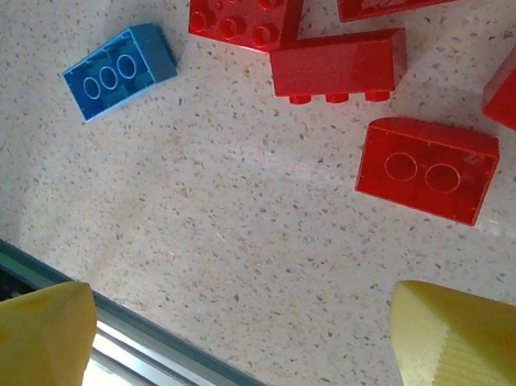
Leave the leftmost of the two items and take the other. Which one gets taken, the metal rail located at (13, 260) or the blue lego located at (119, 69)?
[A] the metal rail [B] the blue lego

B

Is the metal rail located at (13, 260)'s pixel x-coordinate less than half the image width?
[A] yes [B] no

A

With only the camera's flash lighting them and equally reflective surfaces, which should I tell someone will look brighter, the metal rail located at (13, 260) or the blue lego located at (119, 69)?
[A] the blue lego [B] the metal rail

A

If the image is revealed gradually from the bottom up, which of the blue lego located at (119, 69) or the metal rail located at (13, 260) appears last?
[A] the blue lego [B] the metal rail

A

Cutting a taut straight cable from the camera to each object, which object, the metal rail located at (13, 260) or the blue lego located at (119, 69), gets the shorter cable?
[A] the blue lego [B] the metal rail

A

